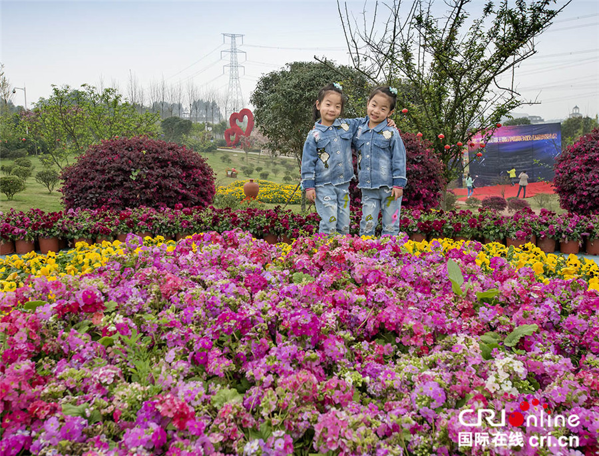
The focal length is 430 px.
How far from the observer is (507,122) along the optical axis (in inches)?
310

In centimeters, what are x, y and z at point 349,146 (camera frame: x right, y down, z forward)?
(48, -78, 410)

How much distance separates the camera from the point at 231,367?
4.58 ft

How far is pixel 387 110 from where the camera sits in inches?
153

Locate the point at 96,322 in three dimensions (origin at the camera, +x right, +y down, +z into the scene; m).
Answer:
(-0.78, 0.36, 1.64)

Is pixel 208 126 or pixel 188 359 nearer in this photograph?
pixel 188 359

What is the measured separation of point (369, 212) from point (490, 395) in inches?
116

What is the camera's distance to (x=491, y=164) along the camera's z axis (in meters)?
17.9

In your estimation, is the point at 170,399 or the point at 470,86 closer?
the point at 170,399

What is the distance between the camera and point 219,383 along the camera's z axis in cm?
137

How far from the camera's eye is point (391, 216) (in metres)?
4.14

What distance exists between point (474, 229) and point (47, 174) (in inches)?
462

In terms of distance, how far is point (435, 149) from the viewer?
7.59 m

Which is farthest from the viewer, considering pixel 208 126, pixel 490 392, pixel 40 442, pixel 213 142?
pixel 208 126

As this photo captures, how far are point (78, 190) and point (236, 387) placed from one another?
617 centimetres

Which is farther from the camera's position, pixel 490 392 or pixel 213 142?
pixel 213 142

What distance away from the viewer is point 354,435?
111cm

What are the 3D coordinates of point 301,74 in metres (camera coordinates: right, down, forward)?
(0.05, -4.53, 12.59)

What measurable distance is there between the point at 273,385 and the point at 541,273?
194 centimetres

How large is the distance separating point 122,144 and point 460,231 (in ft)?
17.2

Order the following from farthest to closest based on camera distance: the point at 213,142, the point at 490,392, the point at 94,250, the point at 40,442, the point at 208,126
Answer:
the point at 208,126
the point at 213,142
the point at 94,250
the point at 490,392
the point at 40,442

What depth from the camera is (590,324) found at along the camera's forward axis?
1.67 meters

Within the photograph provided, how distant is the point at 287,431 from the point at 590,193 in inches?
289
